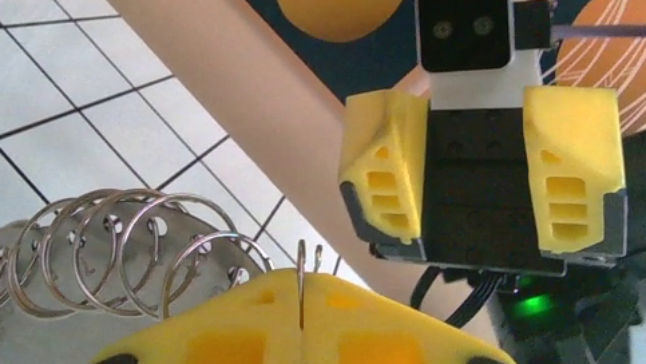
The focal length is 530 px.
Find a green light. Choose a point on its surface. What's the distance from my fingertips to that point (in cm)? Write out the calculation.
Where the fingertips would meet: pixel (298, 298), depth ≈ 9.4 cm
Green light: pixel (538, 304), depth ≈ 28.1 cm
Ahead = object depth - fingertip depth = 28.1 - 9.4 = 18.7 cm
Right of the fingertips ≈ 13.1 cm
Down from the fingertips ≈ 7.2 cm
Distance = √(ahead² + right² + down²) = √(18.7² + 13.1² + 7.2²) = 23.9 cm
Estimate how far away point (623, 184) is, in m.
0.149
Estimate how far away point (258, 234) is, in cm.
54.7
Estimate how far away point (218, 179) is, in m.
0.561
